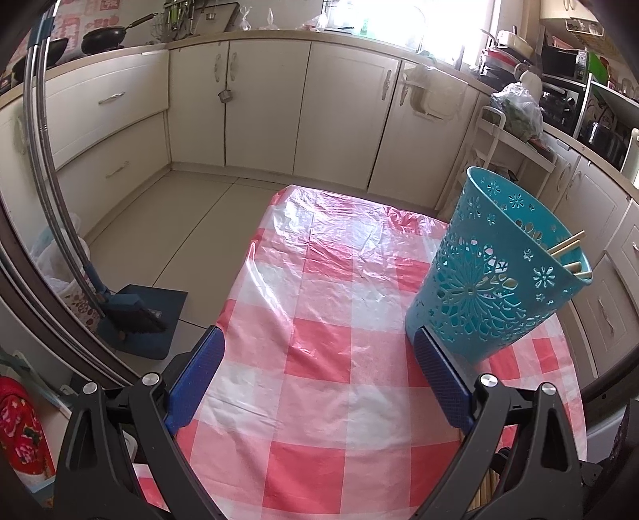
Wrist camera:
the teal perforated basket seen at (495, 276) depth - 12 cm.
camera range to the pink checked tablecloth seen at (320, 344) - 21 cm.
the spot at (350, 187) behind the spot at (505, 332) (depth) - 105 cm.
the spot at (291, 203) z-depth - 35 cm.
depth to the spot at (322, 258) - 29 cm.
direct distance the pink checked tablecloth seen at (320, 344)–the spot at (481, 271) - 15 cm.
Distance (the teal perforated basket seen at (495, 276), the spot at (350, 187)) - 112 cm.
camera depth of the spot at (372, 156) - 105 cm.
